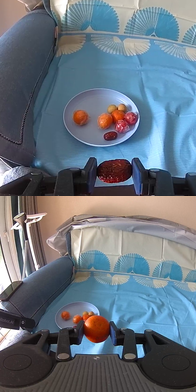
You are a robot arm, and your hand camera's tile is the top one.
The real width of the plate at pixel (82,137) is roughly 20.0 cm.
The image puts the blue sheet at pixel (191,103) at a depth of 53.4 cm.
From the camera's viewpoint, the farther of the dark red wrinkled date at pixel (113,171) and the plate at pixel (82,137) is the plate.
